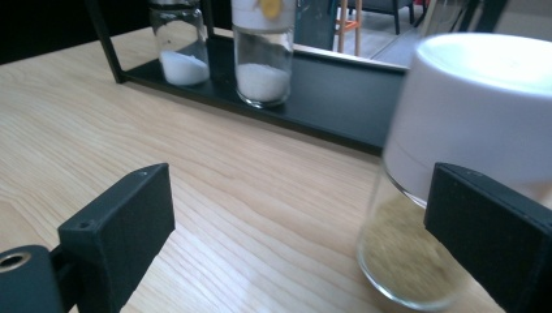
- Estimate how far from the lens the jar located at (448, 145) is.
- Roughly 9.2 cm
- Is the spot at pixel (177, 103) at a shallower depth than the spot at pixel (24, 236)? True or false?
- False
- How far does the jar located at (448, 145) sit from the spot at pixel (496, 98)?
- Roughly 2.0 cm
- What's the z-distance of the spot at pixel (496, 98) from the camera?
- Roughly 7.7 cm
